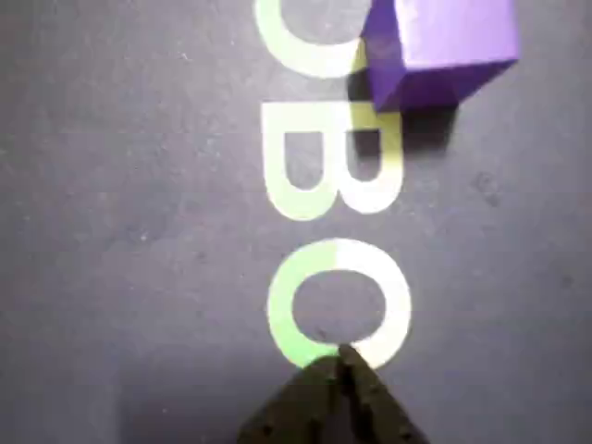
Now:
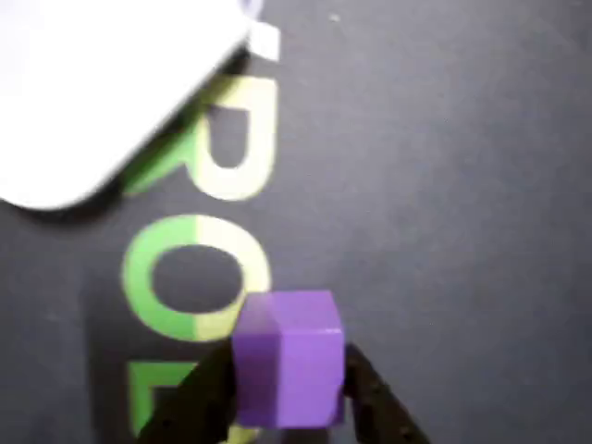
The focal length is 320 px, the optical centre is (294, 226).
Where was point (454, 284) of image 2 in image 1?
out of view
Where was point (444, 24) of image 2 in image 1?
out of view
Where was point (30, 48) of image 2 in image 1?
out of view
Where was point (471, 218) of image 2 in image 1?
out of view
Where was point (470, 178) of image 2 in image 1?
out of view
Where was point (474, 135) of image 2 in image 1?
out of view
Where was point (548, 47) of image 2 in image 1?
out of view
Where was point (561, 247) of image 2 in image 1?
out of view
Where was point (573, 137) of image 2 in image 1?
out of view
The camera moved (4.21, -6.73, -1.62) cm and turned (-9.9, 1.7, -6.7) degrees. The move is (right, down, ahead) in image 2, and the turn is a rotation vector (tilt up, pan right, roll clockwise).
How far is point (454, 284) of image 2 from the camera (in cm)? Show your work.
In image 1: out of view, so can't triangulate
Depth by eye ≈ 8.6 cm
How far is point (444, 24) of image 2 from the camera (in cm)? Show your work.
In image 1: out of view, so can't triangulate
Depth by eye ≈ 7.1 cm
